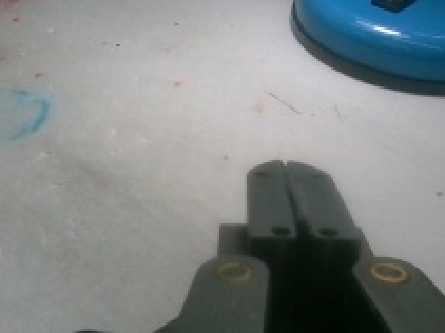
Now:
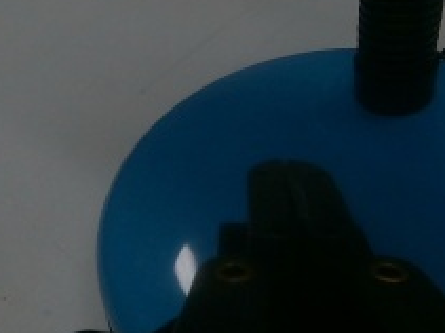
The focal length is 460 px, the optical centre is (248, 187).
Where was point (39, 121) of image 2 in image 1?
out of view
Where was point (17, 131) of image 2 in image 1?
out of view
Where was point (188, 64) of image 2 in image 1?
out of view
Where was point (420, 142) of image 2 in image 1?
out of view
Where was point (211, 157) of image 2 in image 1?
out of view
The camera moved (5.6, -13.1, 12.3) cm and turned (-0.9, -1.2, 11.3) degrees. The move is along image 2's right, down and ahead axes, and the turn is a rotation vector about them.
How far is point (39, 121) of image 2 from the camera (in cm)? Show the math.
Same point in image 1: out of view, so can't triangulate
Depth ≈ 21.1 cm
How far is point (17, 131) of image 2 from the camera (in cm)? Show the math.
Same point in image 1: out of view, so can't triangulate
Depth ≈ 20.8 cm
